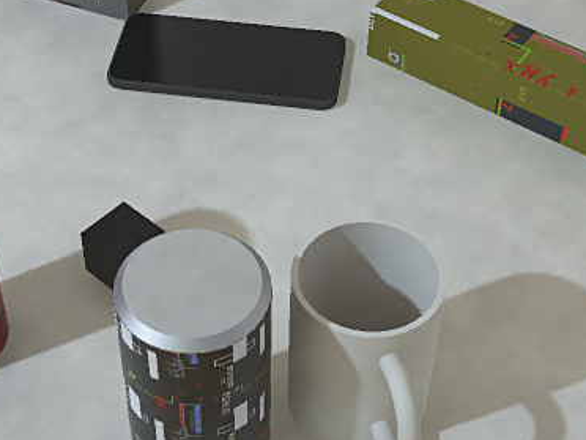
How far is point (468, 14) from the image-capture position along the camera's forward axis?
77.1cm

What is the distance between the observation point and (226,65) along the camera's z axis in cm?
78.0

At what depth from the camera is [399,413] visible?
1.749 feet

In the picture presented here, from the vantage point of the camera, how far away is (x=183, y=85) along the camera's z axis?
767 mm

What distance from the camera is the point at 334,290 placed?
2.011ft

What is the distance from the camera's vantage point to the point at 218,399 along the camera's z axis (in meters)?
0.524

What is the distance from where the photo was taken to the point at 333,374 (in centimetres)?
56.1

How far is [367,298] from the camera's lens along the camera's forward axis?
0.621 meters

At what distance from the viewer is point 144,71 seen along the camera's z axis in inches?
30.50
